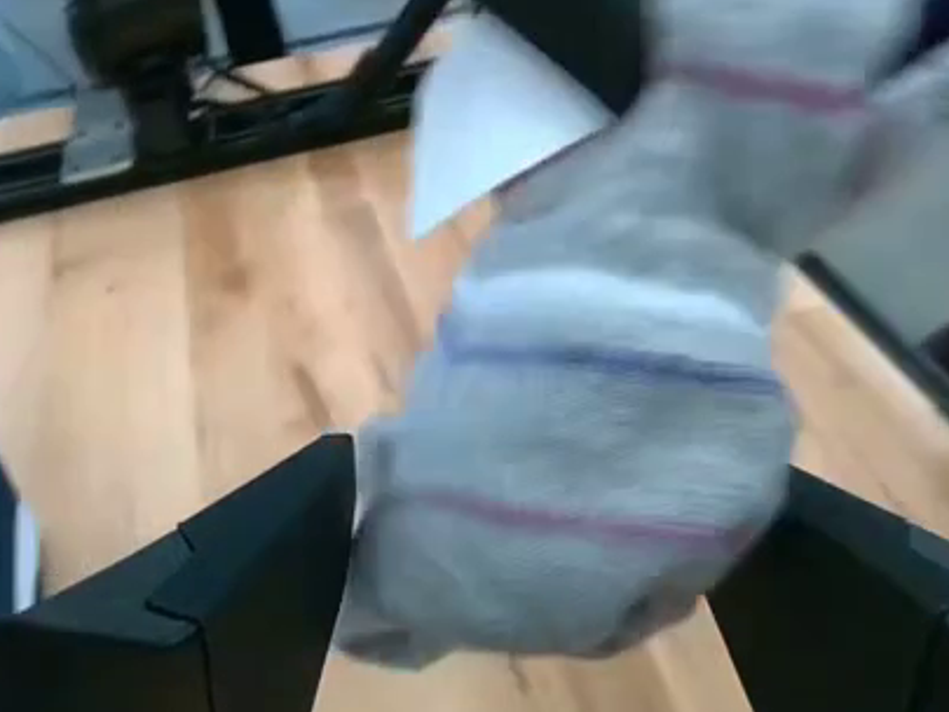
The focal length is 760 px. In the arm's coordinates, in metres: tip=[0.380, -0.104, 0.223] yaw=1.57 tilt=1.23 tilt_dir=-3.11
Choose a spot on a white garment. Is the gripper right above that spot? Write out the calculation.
White garment: at (575, 467)
Spot straight below the gripper: (528, 463)
Error right in the image ≈ 0.005 m
Error up in the image ≈ -0.020 m
Image right, in the arm's axes = (cos(yaw), sin(yaw)) = (cos(1.57), sin(1.57)) = (0.001, 1.000)
Image up, in the arm's axes = (-sin(yaw), cos(yaw)) = (-1.000, 0.001)
Move = error right × image right + error up × image up = 0.005 × (0.001, 1.000) + (-0.020) × (-1.000, 0.001) = (0.020, 0.005) m
Goal = tip + move = (0.380, -0.104) + (0.020, 0.005) = (0.400, -0.099) m
Length of the move = √(0.020² + 0.005²) = 0.021 m
Lined up (within 0.02 m)? 0.021 ≥ 0.02, so no
